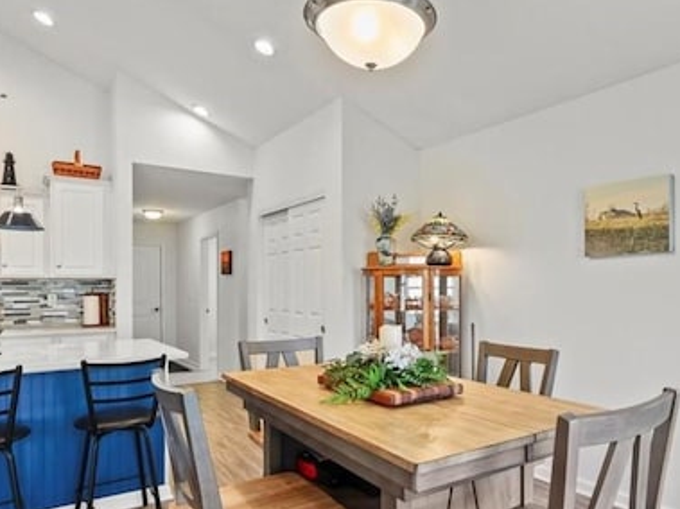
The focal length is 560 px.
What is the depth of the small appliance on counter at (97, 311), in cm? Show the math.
Edge pixels: (96, 292), (96, 327)
Physical span ~ 34.5 cm
Span in pixels = 327 - 292 = 35 px
Depth = focal length * physical span / span in pixels = 560 * 34.5 / 35 = 552.0 cm
